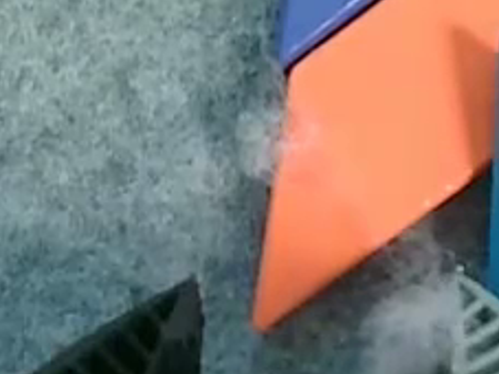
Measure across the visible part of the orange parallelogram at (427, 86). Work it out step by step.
Physical span ~ 2.4 cm
Opposite edges: (370, 11), (485, 163)
Span in the image = sqrt((485 - 370)**2 + (163 - 11)**2) = 191 px
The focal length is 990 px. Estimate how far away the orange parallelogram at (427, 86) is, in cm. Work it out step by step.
Depth = focal length * physical span / span in the image = 990 * 2.4 / 191 = 12.4 cm
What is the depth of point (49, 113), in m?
0.144
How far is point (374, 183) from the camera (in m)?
0.125
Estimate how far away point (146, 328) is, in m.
0.118
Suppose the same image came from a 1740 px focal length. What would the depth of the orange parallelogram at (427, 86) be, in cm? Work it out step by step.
Depth = focal length * physical span / span in the image = 1740 * 2.4 / 191 = 21.9 cm
